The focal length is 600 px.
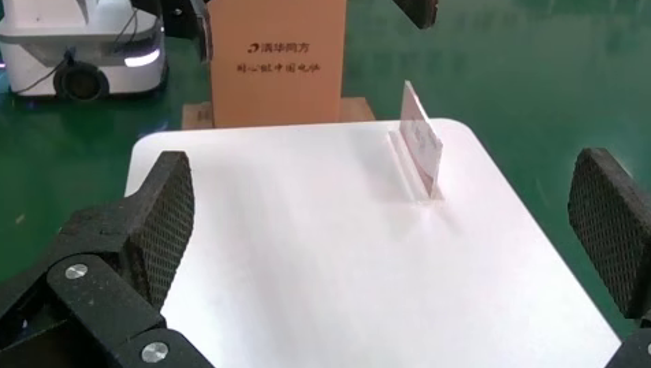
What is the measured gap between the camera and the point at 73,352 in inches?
4.01

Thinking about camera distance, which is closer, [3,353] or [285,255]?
[3,353]

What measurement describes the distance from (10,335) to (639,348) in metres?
0.09

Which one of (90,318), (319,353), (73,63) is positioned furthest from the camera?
(73,63)

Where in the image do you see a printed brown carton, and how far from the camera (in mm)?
[275, 58], 1392 mm

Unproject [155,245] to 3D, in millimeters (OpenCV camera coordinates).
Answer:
(-34, 12, 122)

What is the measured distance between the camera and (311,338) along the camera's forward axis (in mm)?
623

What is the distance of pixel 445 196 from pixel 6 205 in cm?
111.2

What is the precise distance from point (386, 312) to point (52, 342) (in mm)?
567

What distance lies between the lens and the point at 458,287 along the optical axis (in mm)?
668

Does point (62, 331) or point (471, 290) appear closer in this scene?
point (62, 331)

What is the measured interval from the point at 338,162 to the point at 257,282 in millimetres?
244

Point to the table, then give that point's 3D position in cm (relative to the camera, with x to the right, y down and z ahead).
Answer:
(338, 256), at (1.6, 8.4, 71.0)

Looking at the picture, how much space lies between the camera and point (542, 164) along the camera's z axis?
1.76m

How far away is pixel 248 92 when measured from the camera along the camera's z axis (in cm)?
143.7

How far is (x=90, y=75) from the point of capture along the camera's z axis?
167.9cm

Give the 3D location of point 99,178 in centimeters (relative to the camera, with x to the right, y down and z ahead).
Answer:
(-56.0, -1.6, 150.0)

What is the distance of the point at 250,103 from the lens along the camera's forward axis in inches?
57.40

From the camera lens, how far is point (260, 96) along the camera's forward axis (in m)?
1.45

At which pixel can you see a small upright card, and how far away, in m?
(421, 140), 0.829 m
